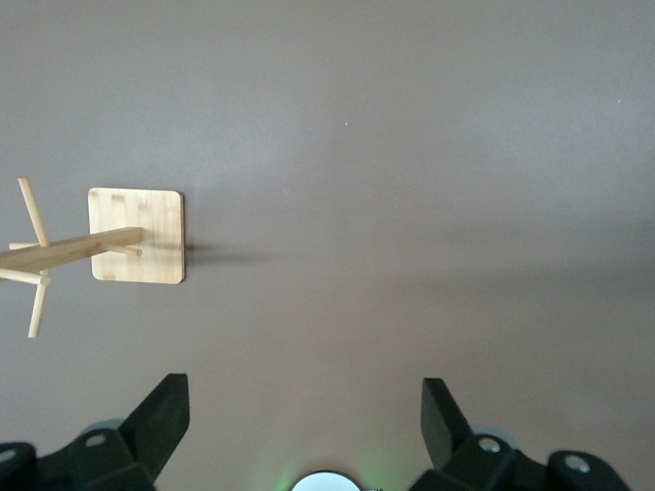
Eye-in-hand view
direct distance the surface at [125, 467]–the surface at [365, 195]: 59.6cm.
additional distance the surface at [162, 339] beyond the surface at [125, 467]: 62.3cm.
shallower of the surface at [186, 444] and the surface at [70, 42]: The surface at [70, 42].
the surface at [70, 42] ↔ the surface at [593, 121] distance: 85.1cm.
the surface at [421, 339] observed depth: 69.5cm.
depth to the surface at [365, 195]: 65.9cm.
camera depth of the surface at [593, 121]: 62.8cm.
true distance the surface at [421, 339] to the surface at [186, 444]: 48.3cm.
